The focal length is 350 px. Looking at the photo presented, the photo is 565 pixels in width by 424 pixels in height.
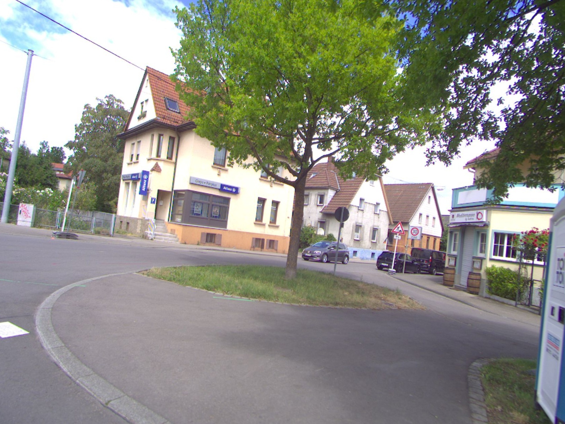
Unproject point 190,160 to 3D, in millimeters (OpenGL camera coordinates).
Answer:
(-6069, 3265, -22917)

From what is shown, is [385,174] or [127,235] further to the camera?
[127,235]

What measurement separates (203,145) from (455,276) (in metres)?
16.8

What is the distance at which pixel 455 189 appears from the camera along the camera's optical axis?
1879cm

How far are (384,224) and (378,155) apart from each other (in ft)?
97.6

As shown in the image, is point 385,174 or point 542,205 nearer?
point 385,174

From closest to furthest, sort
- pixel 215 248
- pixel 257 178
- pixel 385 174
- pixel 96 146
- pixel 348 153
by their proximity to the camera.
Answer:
pixel 348 153, pixel 385 174, pixel 215 248, pixel 257 178, pixel 96 146

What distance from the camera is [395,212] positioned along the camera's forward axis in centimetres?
4428

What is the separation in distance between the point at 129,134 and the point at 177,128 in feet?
17.8

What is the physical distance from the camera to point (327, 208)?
115 ft

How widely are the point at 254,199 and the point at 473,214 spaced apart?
14.8 m

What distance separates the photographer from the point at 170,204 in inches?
960

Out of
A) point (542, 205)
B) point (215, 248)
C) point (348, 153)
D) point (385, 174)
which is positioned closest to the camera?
point (348, 153)

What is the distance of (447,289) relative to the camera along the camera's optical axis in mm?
16790

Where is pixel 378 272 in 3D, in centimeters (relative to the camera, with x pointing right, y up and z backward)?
(629, -381, -2287)

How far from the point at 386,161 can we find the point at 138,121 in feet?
73.4

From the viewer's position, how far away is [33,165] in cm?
6207

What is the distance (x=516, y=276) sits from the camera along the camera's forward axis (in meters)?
14.1

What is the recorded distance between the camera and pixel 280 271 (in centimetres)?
1232

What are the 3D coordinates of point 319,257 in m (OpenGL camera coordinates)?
(2.52, -2.99, -23.93)

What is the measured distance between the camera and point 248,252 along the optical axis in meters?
23.5

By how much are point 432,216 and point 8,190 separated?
1735 inches

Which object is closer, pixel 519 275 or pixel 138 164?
pixel 519 275
